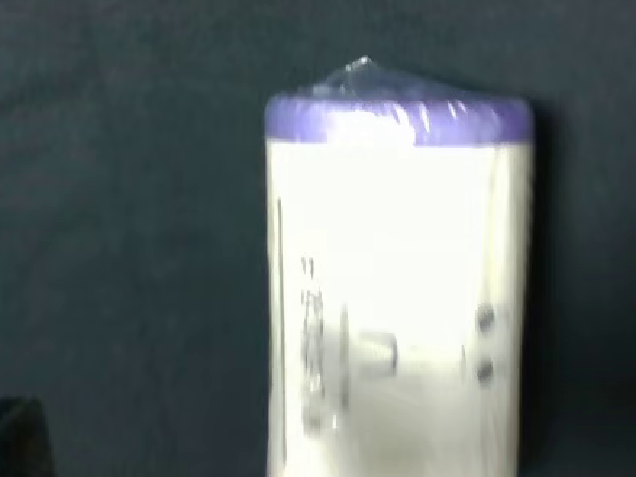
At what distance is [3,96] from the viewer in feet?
0.796

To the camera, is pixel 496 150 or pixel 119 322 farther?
pixel 119 322

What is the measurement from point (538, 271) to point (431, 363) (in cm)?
6.7

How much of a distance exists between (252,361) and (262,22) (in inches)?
3.78

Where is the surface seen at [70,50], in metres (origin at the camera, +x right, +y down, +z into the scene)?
(-0.065, -0.050, 0.239)

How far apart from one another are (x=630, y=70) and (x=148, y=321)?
151mm

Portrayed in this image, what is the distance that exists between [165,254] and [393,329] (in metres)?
0.084

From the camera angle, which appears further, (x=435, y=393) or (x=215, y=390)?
(x=215, y=390)

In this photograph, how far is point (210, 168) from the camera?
24.5 centimetres

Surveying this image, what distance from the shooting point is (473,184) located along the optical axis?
0.189 metres

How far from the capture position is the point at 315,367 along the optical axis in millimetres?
200

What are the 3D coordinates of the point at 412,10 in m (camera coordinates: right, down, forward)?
(0.025, -0.060, 0.232)

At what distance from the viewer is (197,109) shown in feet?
0.791

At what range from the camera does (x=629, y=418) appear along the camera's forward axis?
0.257 meters

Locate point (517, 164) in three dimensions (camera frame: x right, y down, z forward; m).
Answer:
(0.045, -0.017, 0.198)

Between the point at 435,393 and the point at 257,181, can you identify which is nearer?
the point at 435,393

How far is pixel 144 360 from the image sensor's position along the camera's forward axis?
259mm

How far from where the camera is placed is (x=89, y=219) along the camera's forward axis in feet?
0.820

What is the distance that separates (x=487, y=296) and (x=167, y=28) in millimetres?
111

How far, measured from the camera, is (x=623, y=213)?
9.54 inches

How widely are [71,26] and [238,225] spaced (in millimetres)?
68
